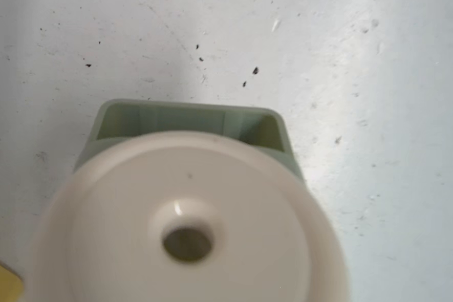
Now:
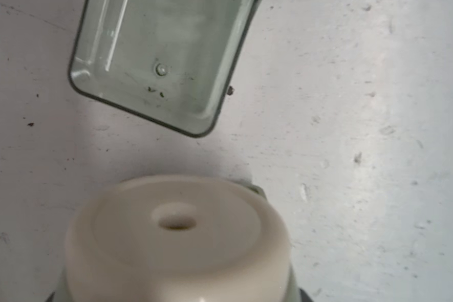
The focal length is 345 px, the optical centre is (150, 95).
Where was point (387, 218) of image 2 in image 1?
[347, 186]
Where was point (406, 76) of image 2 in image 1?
[380, 84]
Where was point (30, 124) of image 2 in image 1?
[88, 64]
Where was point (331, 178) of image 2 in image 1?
[314, 150]
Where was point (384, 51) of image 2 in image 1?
[369, 64]
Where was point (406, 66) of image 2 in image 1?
[382, 77]
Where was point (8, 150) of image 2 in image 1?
[63, 83]
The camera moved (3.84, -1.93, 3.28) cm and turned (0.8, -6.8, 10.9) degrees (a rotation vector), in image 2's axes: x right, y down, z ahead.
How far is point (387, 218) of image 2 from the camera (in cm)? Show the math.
Same point in image 1: (347, 186)
Lens distortion: small, but non-square pixels can throw off triangulation
Estimated depth ≈ 13.1 cm
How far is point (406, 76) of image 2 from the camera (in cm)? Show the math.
Same point in image 1: (380, 84)
Lens distortion: small
Corrected for the turn = (380, 84) rotated by (-0.8, 6.8, -10.9) degrees = (437, 37)
Parallax in y = 37 - 76 = -39 px
Pixels from centre = 37 - 95 = -58 px
Depth = (focal length · move down - pixels from centre · move ahead) / parallax = (345 · (-1.93) - (-58) · 3.28) / (-39) = (-665.85 - (-190.24)) / (-39) = -475.61 / (-39) = 12.2 cm
